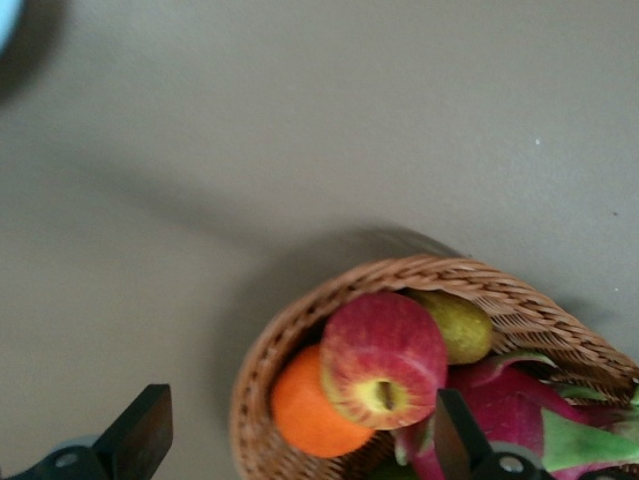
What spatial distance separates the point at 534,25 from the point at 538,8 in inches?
0.41

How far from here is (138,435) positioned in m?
0.125

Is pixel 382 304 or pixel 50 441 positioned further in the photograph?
pixel 50 441

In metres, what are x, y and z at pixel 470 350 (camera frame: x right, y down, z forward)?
(0.094, 0.069, 0.276)

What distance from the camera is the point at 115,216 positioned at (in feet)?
1.056

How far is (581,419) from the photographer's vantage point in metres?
0.266

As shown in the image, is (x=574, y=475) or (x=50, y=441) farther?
(x=50, y=441)

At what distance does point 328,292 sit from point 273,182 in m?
0.093

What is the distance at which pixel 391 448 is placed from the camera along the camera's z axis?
0.346 meters

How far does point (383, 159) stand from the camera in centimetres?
31.1

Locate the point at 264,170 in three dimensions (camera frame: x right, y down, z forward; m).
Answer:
(-0.038, -0.049, 0.313)

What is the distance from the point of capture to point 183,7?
0.287 m

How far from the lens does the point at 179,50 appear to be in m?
0.293

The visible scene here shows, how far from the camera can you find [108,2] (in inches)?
11.26

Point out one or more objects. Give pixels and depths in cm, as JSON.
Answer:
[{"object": "apple", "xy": [384, 359], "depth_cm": 22.2}]

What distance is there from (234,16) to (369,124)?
111 mm

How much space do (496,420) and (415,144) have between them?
18.2 cm

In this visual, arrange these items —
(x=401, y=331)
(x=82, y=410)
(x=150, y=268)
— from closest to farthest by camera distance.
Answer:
(x=401, y=331) < (x=150, y=268) < (x=82, y=410)
